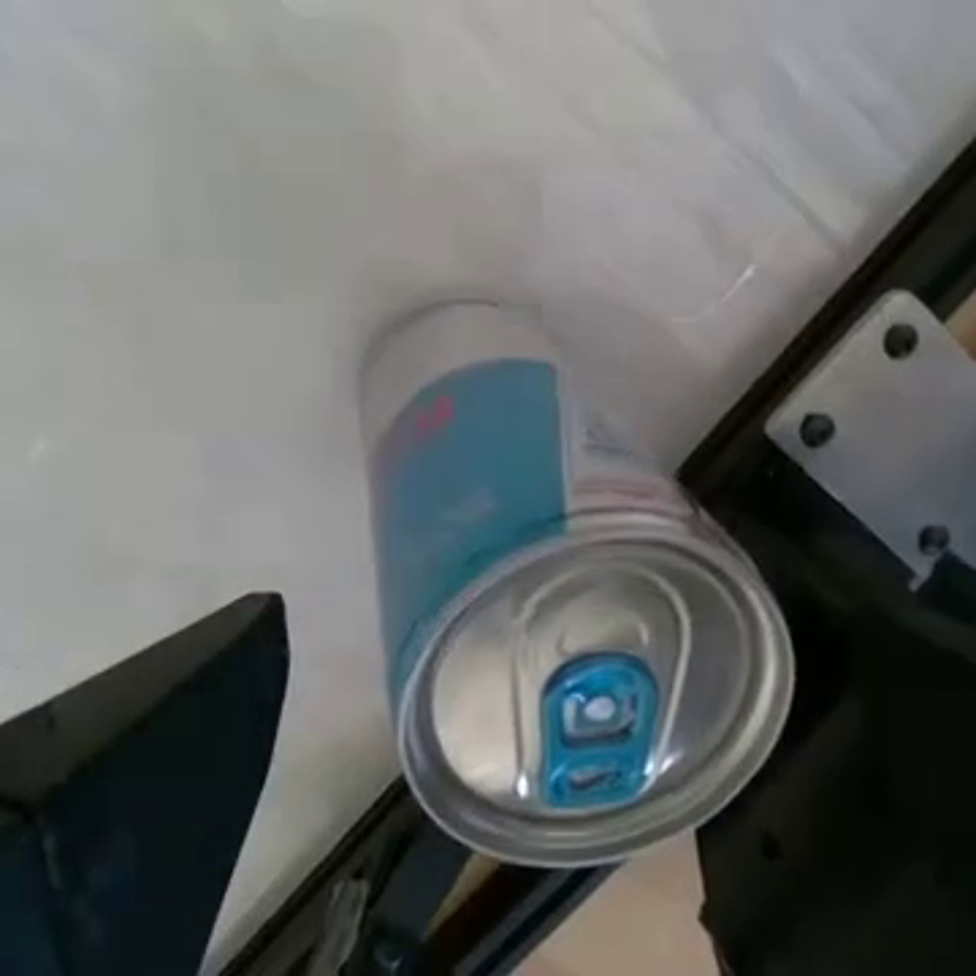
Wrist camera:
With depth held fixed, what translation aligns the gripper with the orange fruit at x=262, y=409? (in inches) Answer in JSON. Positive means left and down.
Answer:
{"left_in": null, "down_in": null}
